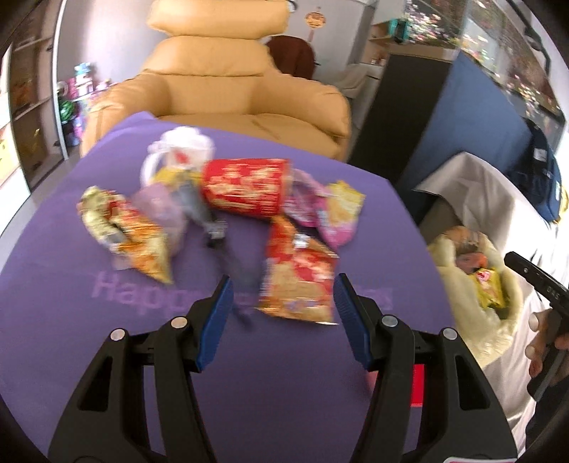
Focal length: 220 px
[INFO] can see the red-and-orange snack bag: yep
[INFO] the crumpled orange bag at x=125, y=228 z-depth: 0.14 meters
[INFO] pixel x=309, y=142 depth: 0.53 meters
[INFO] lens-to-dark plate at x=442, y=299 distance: no dark plate in this image
